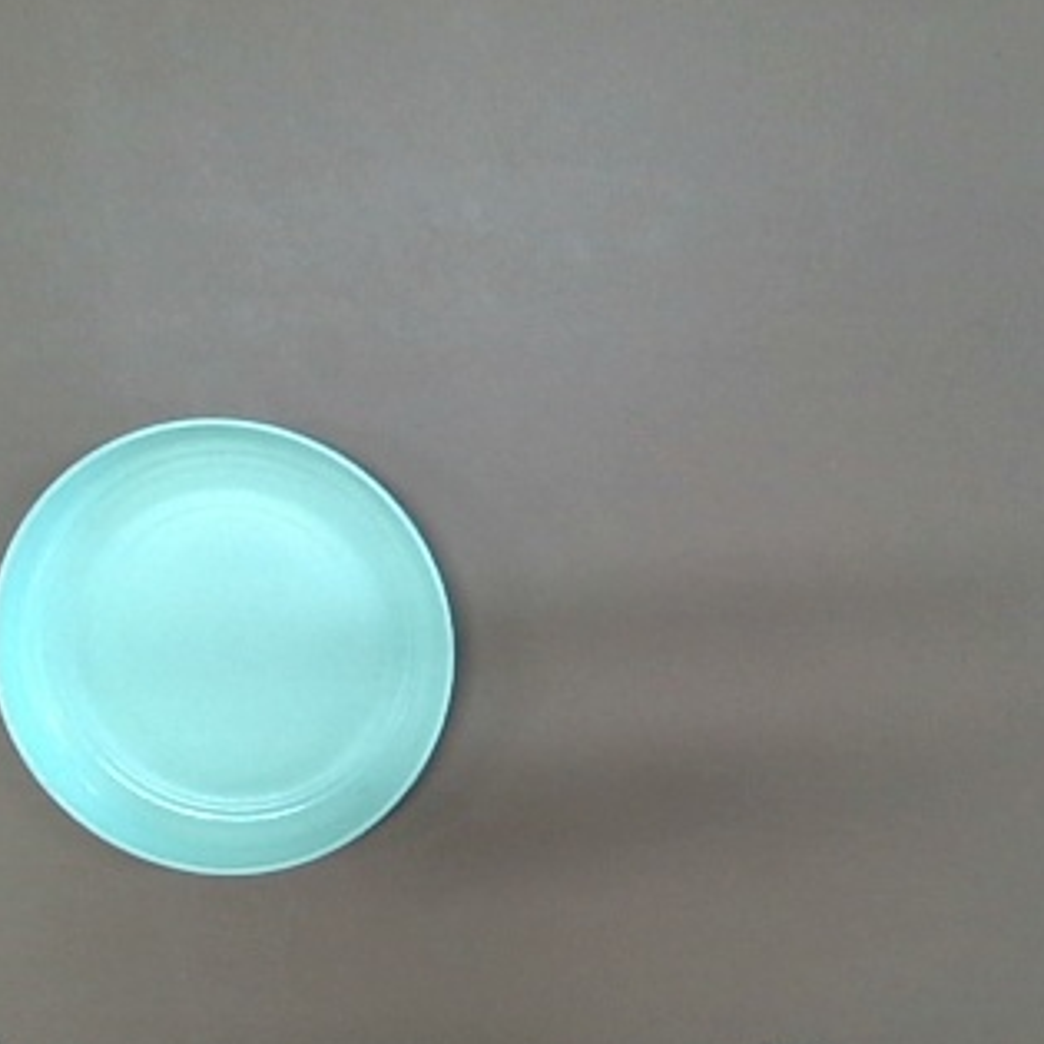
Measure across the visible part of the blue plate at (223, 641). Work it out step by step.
Physical size ≈ 19.7 cm
Edges: (222, 422), (222, 873)
Size in pixels = 873 - 422 = 451 px
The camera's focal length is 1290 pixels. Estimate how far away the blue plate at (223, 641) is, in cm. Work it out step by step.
Distance = focal length × physical size / size in pixels = 1290 × 19.7 / 451 = 56.3 cm
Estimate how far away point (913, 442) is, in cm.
54.6
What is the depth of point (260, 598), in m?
0.56
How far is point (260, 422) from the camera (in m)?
0.55
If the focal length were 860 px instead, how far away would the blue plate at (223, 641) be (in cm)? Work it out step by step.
Distance = focal length × physical size / size in pixels = 860 × 19.7 / 451 = 37.6 cm
